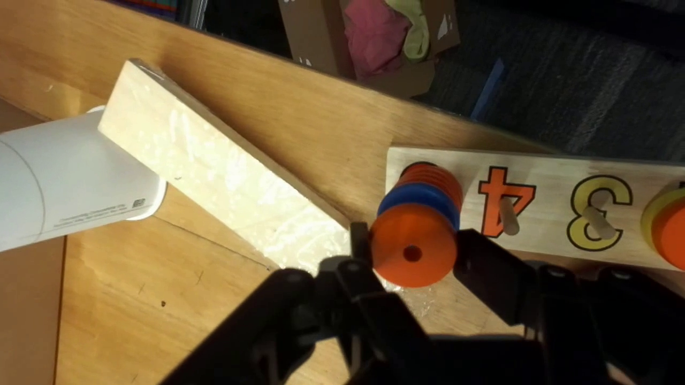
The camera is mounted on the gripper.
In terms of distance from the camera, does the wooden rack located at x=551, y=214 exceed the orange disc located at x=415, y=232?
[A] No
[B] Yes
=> [B] Yes
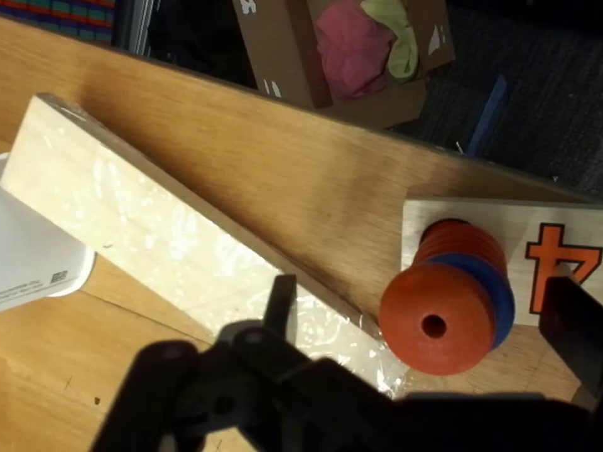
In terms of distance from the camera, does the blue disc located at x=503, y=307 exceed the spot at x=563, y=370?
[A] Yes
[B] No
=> [B] No
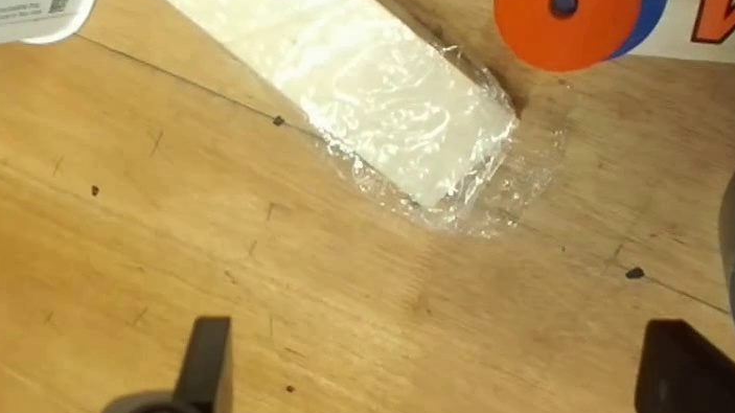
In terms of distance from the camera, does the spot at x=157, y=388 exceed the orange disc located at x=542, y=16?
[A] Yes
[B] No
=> [A] Yes
